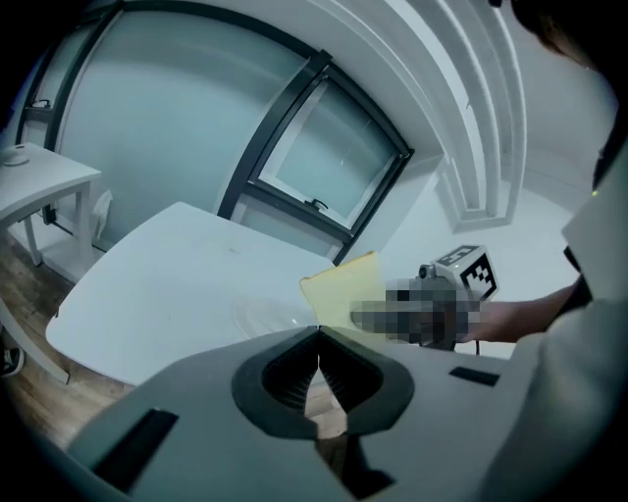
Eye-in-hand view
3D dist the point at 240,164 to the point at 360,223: 89.1 cm
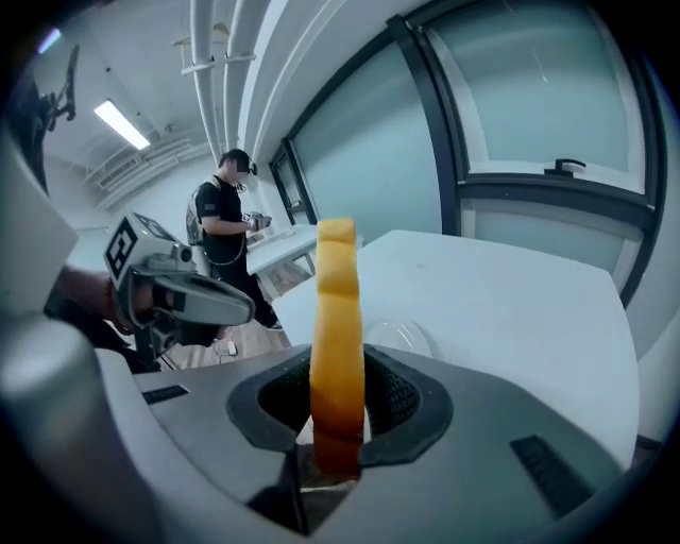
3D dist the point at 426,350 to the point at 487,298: 17.1 cm
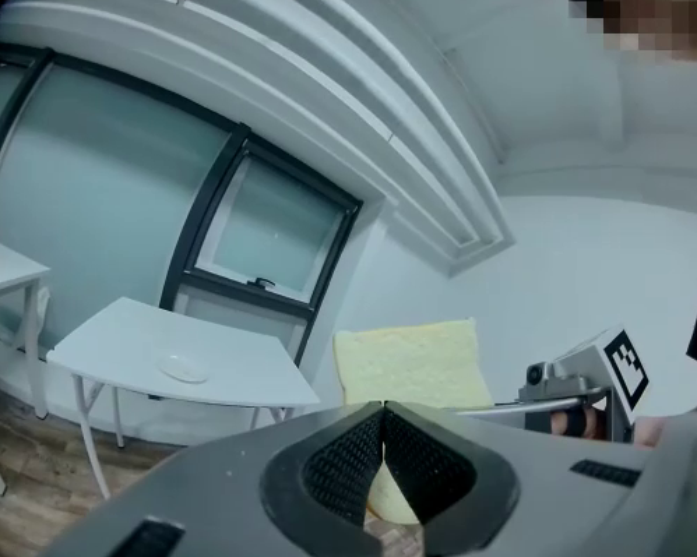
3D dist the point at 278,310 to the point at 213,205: 73.6 cm
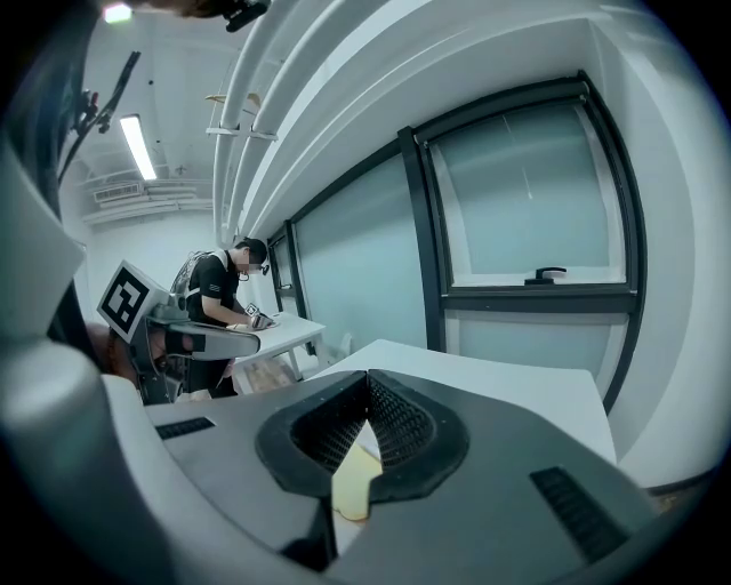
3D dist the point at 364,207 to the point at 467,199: 66.4 cm
